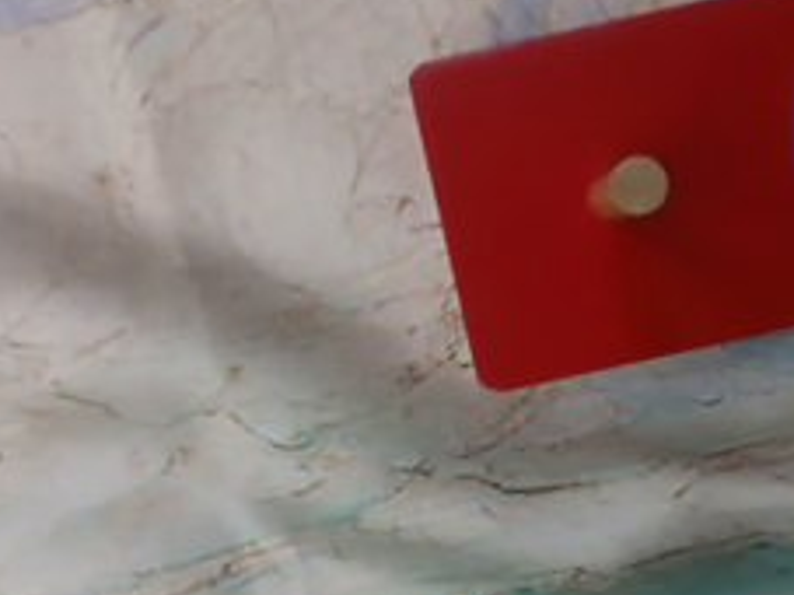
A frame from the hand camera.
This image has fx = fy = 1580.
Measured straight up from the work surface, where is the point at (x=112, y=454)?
0mm
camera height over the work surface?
291mm
